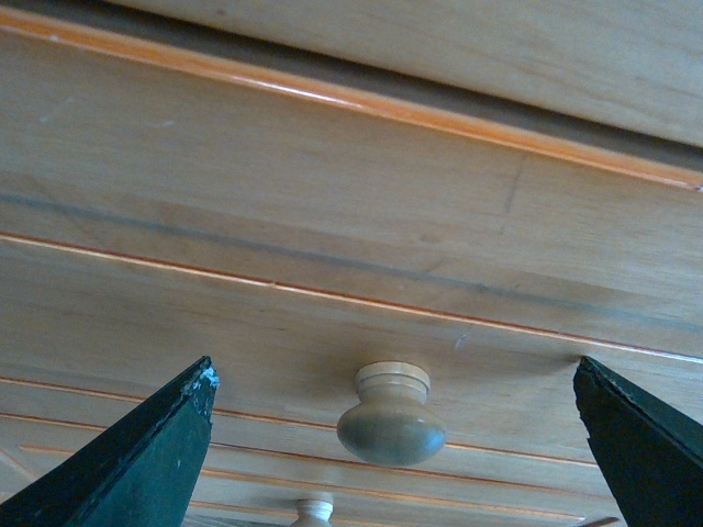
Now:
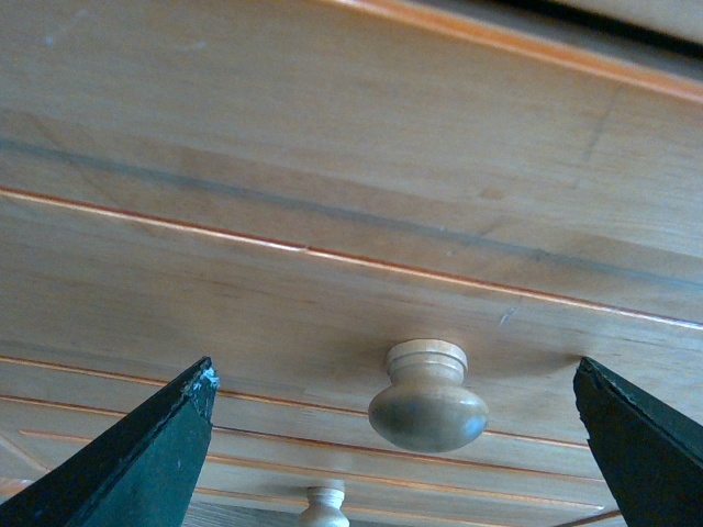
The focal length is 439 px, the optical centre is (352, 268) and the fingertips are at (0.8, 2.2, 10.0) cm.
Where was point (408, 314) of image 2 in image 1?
[371, 340]
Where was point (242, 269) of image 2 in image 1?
[218, 301]
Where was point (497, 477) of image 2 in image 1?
[476, 489]
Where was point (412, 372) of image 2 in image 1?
[376, 392]
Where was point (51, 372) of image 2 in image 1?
[48, 392]
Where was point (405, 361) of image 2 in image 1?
[371, 381]
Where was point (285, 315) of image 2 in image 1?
[260, 341]
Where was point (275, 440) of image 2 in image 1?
[263, 454]
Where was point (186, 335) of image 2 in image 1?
[173, 358]
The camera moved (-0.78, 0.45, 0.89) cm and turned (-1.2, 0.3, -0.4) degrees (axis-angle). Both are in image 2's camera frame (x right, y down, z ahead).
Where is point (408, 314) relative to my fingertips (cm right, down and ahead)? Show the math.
In image 1: (371, 340)
Lens distortion: small
With the camera's turn undone = (371, 340) rotated by (1.2, -0.3, 0.4) degrees = (368, 331)
Disparity in x = 368 − 408 = -40 px
Pixels from centre = 368 − 352 = 16 px
Depth = (focal length × move right − pixels from centre × move ahead) ÷ disparity = (439 × (-0.78) − 16 × 0.89) ÷ (-40) = (-342.42 − 14.24) ÷ (-40) = -356.66 ÷ (-40) = 8.9 cm
Right of the camera = (x − centre x) × depth ÷ focal length = (408 − 352) × 8.9 ÷ 439 = 1.1 cm
Down from the camera = (y − centre y) × depth ÷ focal length = (314 − 268) × 8.9 ÷ 439 = 0.9 cm
From the fingertips = (right, down, depth) − fingertips = (1.1, 0.9, 8.9) − (0.8, 2.2, 10.0) = (0.3, -1.3, -1.1) cm
Between the fingers? maybe
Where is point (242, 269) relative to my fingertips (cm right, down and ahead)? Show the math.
In image 1: (218, 301)
Lens distortion: small
With the camera's turn undone = (218, 301) rotated by (1.2, -0.3, 0.4) degrees = (215, 291)
Disparity in x = 215 − 242 = -27 px
Pixels from centre = 215 − 352 = -137 px
Depth = (focal length × move right − pixels from centre × move ahead) ÷ disparity = (439 × (-0.78) − (-137) × 0.89) ÷ (-27) = (-342.42 − (-121.93)) ÷ (-27) = -220.49 ÷ (-27) = 8.2 cm
Right of the camera = (x − centre x) × depth ÷ focal length = (242 − 352) × 8.2 ÷ 439 = -2.1 cm
Down from the camera = (y − centre y) × depth ÷ focal length = (269 − 268) × 8.2 ÷ 439 = 0.0 cm
From the fingertips = (right, down, depth) − fingertips = (-2.1, 0.0, 8.2) − (0.8, 2.2, 10.0) = (-2.9, -2.2, -1.8) cm
Between the fingers? no
